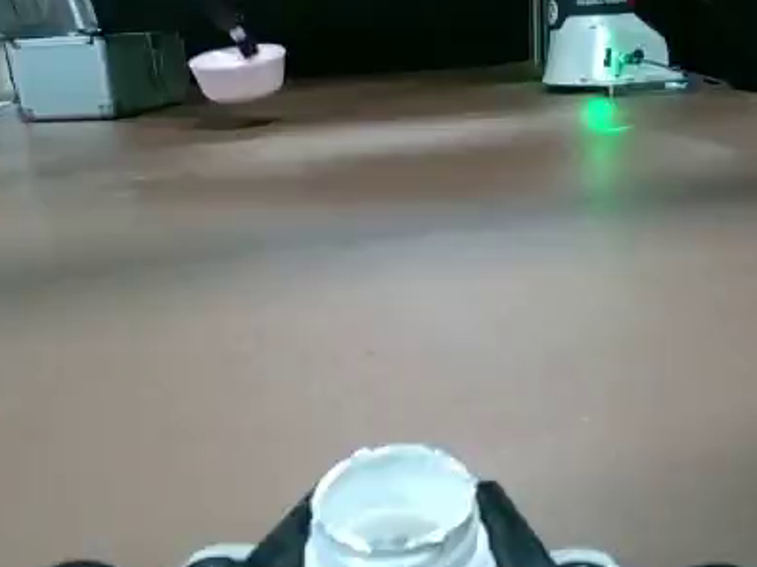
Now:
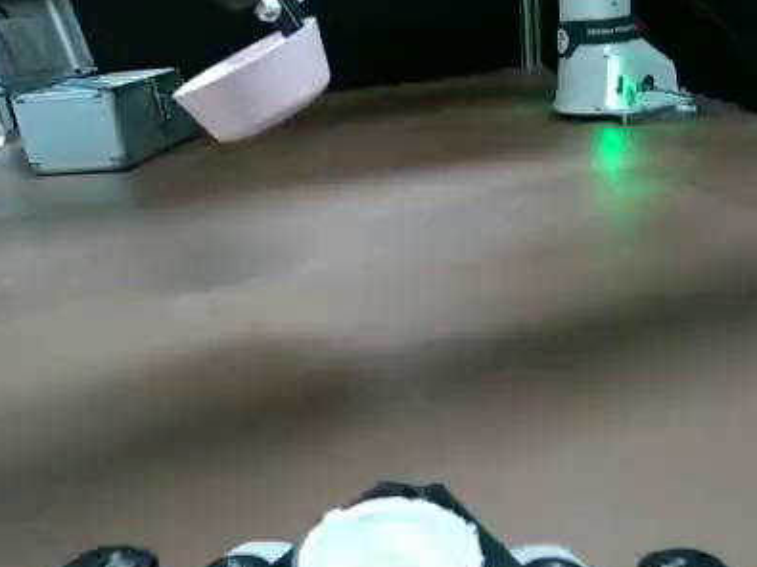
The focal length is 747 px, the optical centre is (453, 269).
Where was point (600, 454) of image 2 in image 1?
[469, 291]
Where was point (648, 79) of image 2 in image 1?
[638, 52]
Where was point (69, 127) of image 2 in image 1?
[62, 72]
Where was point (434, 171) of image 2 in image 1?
[406, 119]
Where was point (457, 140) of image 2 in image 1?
[439, 102]
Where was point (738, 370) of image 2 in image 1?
[640, 241]
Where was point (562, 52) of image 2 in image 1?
[552, 24]
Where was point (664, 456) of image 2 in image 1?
[533, 293]
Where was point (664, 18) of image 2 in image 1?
out of view
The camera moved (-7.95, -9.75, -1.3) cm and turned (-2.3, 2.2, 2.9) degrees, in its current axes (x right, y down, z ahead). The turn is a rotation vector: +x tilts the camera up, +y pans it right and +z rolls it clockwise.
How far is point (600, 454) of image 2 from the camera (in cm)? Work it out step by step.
Match in image 1: (469, 291)
Lens distortion: small
With the camera's turn undone = (469, 291) rotated by (2.3, -2.2, -2.9) degrees = (441, 261)
Parallax in y = 261 - 454 = -193 px
Pixels from centre = 261 - 269 = -8 px
Depth = (focal length × move down - pixels from centre × move ahead) / parallax = (747 × (-9.75) - (-8) × (-1.3)) / (-193) = (-7283.25 - 10.4) / (-193) = -7293.65 / (-193) = 37.8 cm
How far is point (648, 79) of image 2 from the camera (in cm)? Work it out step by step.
Match in image 1: (638, 52)
Lens distortion: small
With the camera's turn undone = (638, 52) rotated by (2.3, -2.2, -2.9) degrees = (598, 13)
Parallax in y = 13 - 79 = -66 px
Pixels from centre = 13 - 269 = -256 px
Depth = (focal length × move down - pixels from centre × move ahead) / parallax = (747 × (-9.75) - (-256) × (-1.3)) / (-66) = (-7283.25 - 332.8) / (-66) = -7616.05 / (-66) = 115.4 cm
